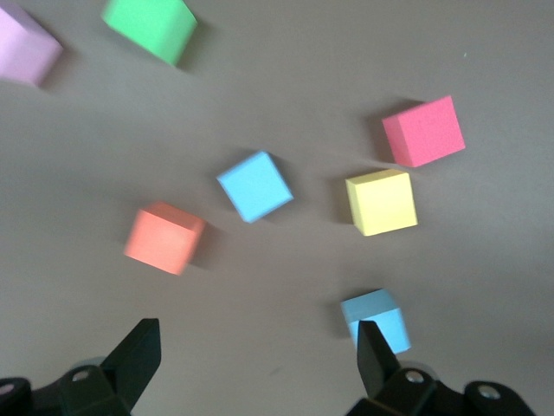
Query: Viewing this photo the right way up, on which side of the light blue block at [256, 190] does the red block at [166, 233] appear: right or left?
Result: left
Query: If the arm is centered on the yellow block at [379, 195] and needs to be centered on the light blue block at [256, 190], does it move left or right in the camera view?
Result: left
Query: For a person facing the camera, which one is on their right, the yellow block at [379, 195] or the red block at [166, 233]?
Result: the red block
